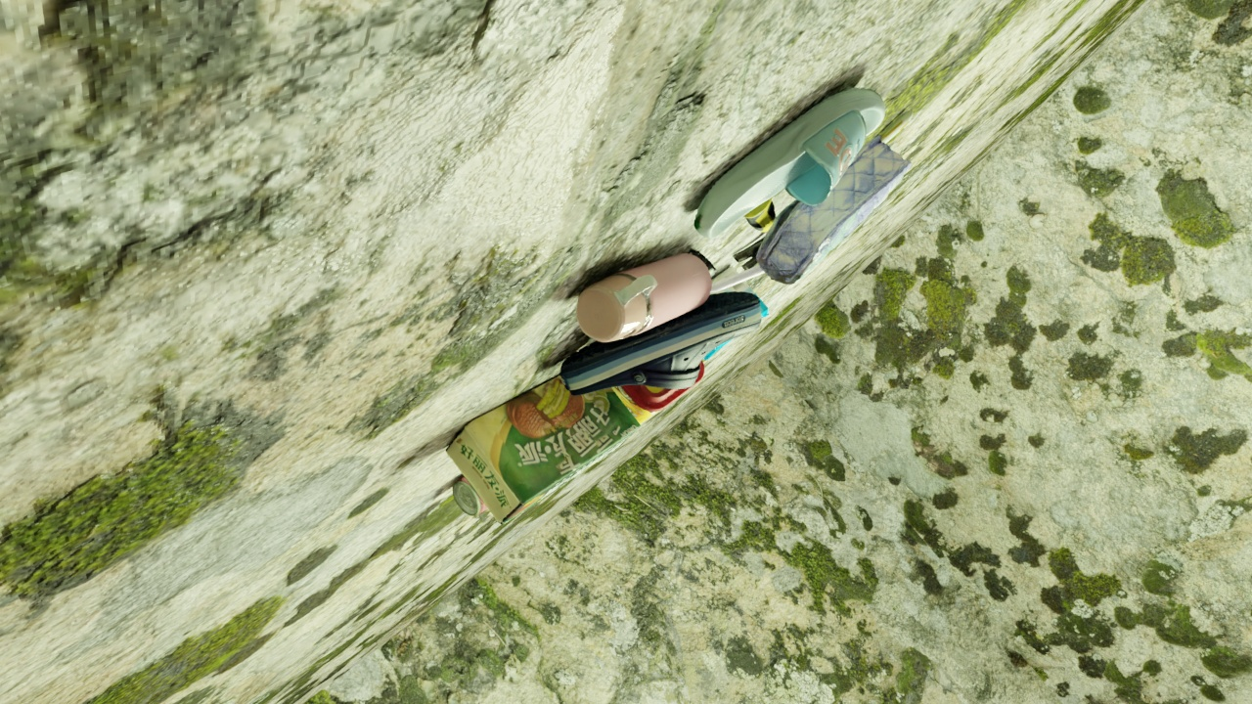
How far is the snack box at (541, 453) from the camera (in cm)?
110.7
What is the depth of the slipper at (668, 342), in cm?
105.9
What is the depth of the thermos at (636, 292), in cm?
92.7
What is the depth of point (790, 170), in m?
0.875
